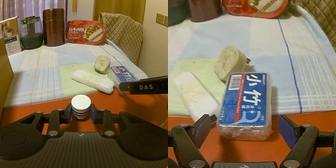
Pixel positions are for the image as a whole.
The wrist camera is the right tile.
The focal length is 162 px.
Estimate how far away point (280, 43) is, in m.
0.311
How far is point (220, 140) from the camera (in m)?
0.174
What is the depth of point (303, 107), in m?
0.192
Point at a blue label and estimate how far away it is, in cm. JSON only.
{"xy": [246, 104], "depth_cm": 17.0}
